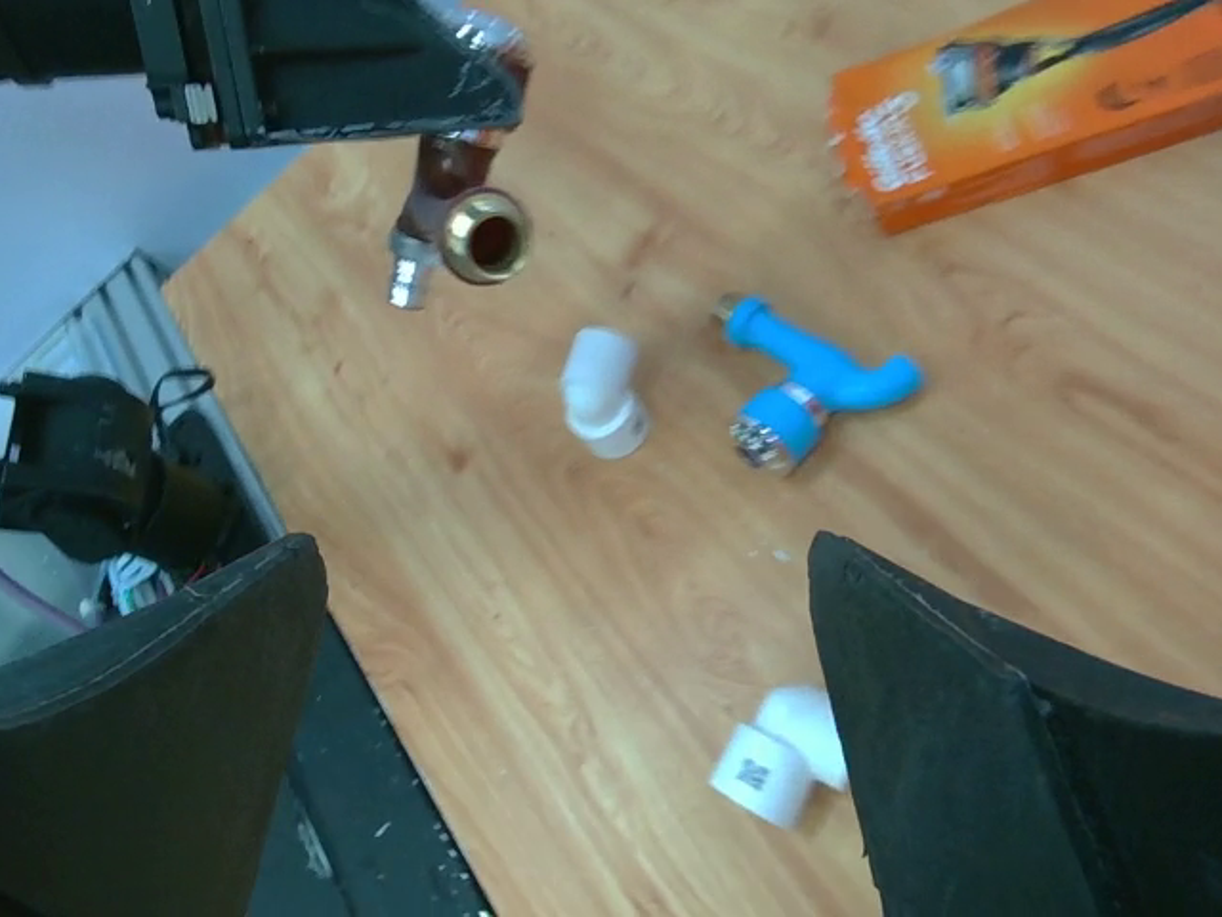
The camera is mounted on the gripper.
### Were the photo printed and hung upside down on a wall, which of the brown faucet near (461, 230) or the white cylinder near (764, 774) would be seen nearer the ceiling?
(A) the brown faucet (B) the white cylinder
B

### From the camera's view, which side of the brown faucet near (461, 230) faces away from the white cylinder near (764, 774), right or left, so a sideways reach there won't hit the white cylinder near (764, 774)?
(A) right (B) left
B

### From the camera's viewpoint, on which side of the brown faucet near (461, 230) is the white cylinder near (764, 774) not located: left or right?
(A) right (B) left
B

